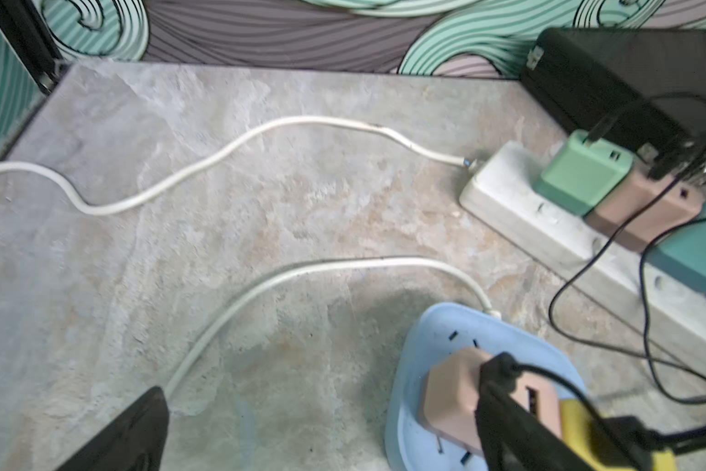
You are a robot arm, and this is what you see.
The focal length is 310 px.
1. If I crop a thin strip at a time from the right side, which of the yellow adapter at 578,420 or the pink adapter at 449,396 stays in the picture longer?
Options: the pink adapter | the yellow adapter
the pink adapter
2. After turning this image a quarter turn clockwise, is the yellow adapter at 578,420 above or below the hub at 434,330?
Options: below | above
below
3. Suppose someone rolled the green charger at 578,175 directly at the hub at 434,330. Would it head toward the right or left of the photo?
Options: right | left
left
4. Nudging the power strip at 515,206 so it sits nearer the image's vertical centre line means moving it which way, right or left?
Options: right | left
left
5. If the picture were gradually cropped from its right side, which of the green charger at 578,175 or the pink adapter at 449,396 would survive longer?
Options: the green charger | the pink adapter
the pink adapter
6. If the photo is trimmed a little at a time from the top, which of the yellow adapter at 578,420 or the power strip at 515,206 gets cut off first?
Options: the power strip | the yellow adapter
the power strip
